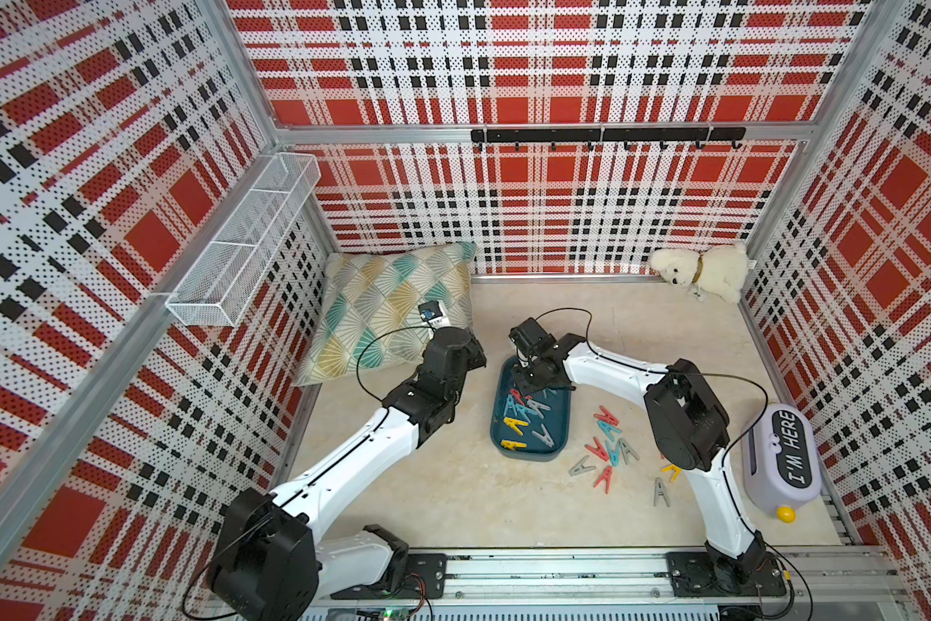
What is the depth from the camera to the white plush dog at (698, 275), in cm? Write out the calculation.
Opposite edges: (698, 250), (698, 300)
True span ≈ 14.3 cm
Apparent span = 300 − 250 = 50 px
Focal length ≈ 410 px
Depth = focal length × true span ÷ apparent span = 410 × 14.3 ÷ 50 = 117.3 cm
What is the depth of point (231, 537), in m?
0.42
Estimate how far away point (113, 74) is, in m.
0.57
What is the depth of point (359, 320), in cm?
93.9
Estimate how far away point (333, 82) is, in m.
0.85
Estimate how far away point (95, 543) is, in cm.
54.5
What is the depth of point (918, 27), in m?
0.70
